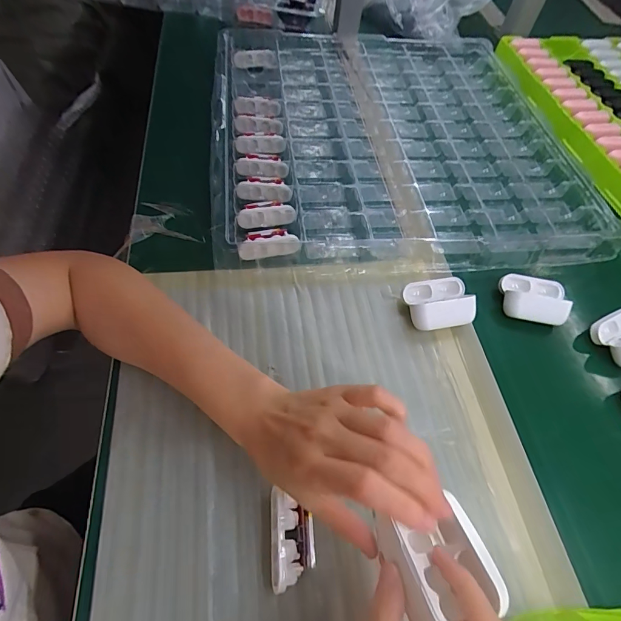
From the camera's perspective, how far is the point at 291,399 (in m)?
0.261

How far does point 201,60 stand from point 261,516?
739 millimetres

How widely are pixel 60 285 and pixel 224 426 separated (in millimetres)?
172

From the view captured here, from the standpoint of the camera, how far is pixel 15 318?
25.5cm

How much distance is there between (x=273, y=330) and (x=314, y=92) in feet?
1.335

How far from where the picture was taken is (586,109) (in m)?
0.599

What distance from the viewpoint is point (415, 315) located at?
1.204 feet

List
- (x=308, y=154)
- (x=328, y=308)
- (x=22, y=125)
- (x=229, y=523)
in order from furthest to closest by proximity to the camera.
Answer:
(x=22, y=125), (x=308, y=154), (x=328, y=308), (x=229, y=523)

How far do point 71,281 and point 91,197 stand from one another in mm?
960

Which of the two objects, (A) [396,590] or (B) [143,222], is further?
(B) [143,222]

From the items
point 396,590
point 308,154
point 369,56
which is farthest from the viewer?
point 369,56

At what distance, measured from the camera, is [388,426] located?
0.205 metres

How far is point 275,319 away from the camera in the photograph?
0.361 meters

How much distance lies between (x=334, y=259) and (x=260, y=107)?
276mm

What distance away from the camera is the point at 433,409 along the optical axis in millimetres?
337

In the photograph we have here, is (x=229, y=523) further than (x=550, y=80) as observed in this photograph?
No

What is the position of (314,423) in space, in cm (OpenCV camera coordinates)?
(0.2, 6.6, 22.7)

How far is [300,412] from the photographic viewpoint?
243 mm

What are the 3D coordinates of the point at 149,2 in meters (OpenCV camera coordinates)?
(-0.275, -0.526, 0.660)

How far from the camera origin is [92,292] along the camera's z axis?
0.301 metres

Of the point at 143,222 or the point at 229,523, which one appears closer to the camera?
the point at 229,523

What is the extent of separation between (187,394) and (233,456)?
0.059 metres

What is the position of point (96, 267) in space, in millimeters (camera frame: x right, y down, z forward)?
(-177, -35, 320)
